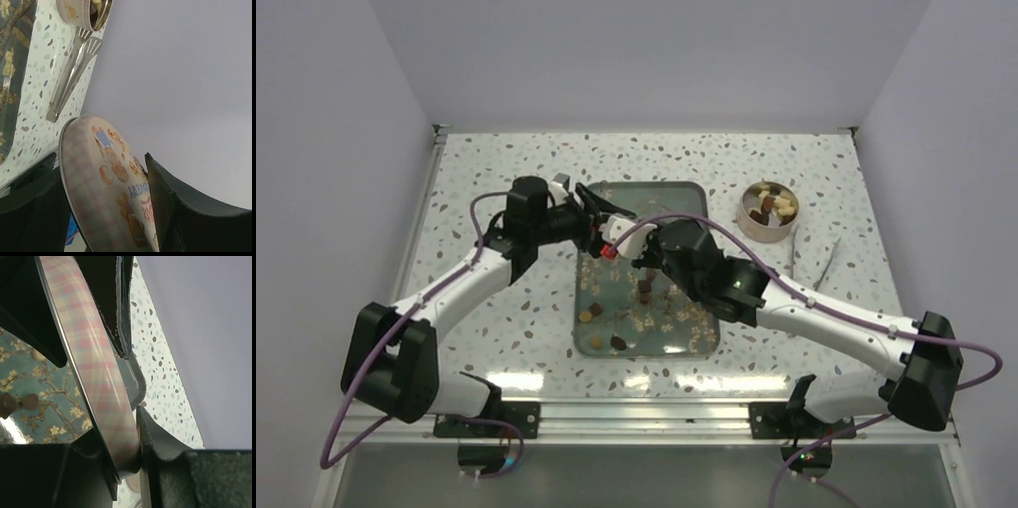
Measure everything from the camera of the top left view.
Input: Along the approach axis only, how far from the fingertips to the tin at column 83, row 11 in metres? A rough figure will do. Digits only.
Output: 0.33
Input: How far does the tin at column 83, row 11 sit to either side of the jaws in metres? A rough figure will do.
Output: left: 0.06
